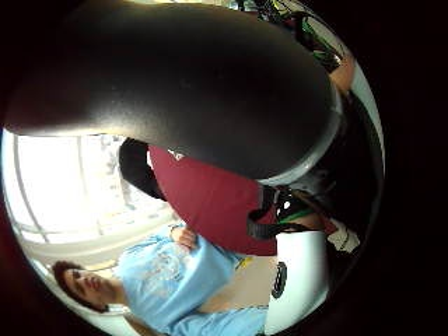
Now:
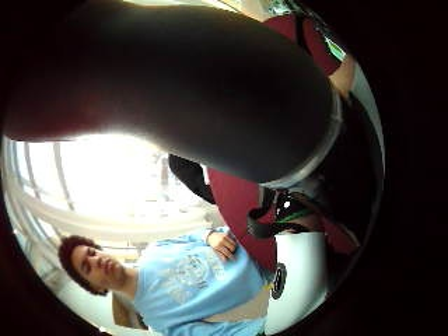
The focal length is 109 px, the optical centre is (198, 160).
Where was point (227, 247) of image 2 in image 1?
[188, 238]
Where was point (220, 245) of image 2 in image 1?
[182, 238]
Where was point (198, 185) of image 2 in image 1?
[152, 187]
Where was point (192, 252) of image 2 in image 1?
[161, 250]
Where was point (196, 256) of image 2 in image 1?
[165, 253]
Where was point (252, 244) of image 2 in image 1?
[203, 230]
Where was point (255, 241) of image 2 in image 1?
[204, 227]
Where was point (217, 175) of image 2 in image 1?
[163, 177]
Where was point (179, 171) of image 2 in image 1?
[133, 178]
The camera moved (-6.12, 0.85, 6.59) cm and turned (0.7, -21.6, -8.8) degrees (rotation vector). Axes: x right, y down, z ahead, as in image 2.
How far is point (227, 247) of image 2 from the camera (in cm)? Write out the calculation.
Same point in image 1: (188, 238)
Lens distortion: too large to triangulate
Estimated depth ≈ 33.6 cm
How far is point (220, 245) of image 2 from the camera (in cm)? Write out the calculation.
Same point in image 1: (182, 238)
Lens distortion: too large to triangulate
Estimated depth ≈ 34.5 cm
